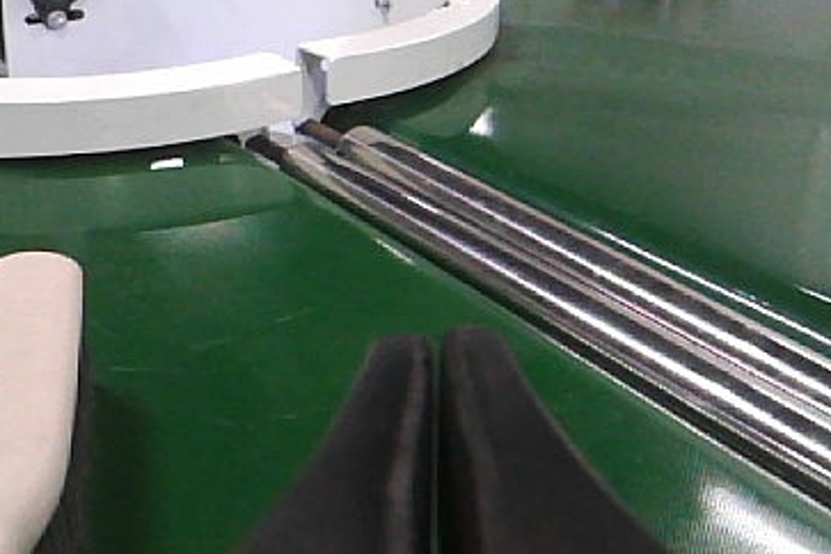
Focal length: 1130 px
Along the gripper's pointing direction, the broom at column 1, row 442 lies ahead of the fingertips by 15.2 centimetres.
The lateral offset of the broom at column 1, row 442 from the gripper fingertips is 11.1 centimetres to the left.
